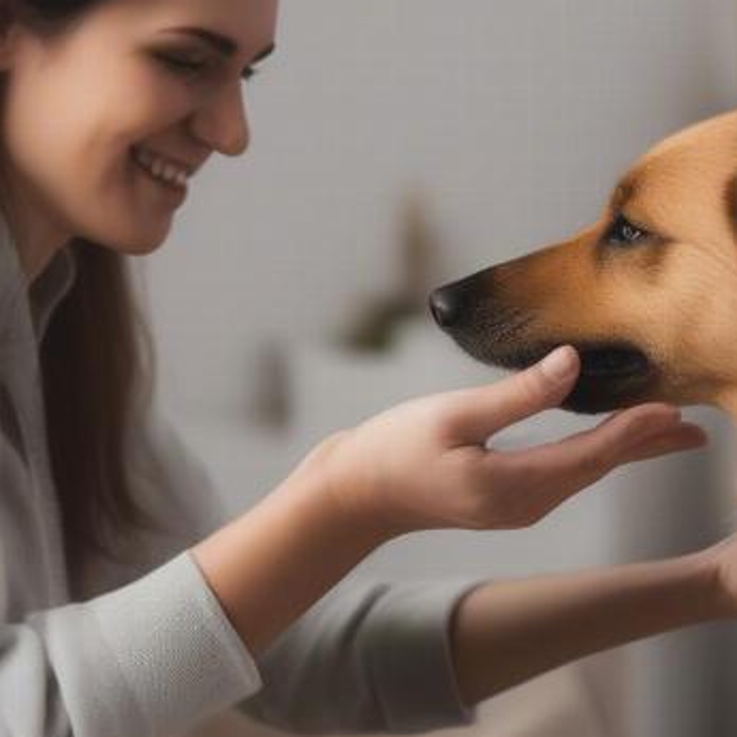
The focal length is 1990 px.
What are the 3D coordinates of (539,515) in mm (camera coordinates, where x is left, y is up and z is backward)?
(-91, -78, -1050)

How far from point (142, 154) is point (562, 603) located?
378 mm

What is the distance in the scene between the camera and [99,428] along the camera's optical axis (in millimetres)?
1381

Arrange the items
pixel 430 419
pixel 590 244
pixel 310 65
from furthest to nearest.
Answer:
pixel 310 65 > pixel 590 244 > pixel 430 419

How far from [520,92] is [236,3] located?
6.23 ft

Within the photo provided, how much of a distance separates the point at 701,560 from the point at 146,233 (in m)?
0.39

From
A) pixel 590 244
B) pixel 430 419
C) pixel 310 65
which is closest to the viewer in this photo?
pixel 430 419

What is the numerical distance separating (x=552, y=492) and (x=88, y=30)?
0.39 meters

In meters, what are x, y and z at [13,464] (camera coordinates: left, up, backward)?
(0.22, -0.06, -1.24)

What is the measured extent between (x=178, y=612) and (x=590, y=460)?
0.23 m

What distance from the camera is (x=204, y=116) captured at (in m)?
1.20

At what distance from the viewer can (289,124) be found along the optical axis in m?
2.78

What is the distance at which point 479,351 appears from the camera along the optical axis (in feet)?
3.90

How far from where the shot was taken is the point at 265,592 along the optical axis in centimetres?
101

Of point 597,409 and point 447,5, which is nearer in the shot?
point 597,409

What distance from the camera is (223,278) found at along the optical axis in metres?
2.77

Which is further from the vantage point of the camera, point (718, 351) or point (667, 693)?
point (667, 693)

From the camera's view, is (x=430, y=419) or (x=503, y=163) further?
(x=503, y=163)

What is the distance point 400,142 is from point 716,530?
2.48ft

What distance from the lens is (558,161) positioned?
10.1 ft

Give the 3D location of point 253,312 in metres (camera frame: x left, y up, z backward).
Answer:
(0.16, 0.08, -2.82)

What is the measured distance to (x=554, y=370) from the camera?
1.00m

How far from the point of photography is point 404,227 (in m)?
2.94
